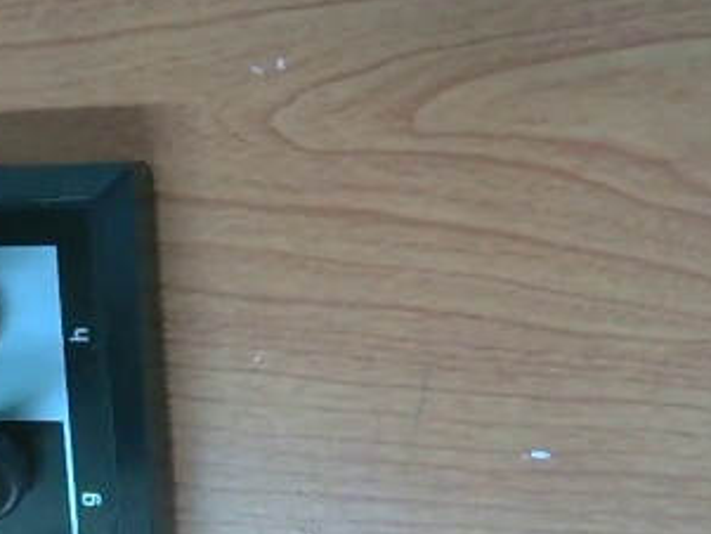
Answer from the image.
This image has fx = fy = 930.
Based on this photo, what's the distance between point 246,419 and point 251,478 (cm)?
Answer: around 1.2 centimeters
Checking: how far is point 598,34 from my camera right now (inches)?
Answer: around 6.7 inches
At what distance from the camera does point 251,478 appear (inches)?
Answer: around 7.2 inches
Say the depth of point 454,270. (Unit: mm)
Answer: around 175 millimeters
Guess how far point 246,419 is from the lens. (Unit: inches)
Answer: around 7.1 inches
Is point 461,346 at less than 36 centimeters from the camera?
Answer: yes
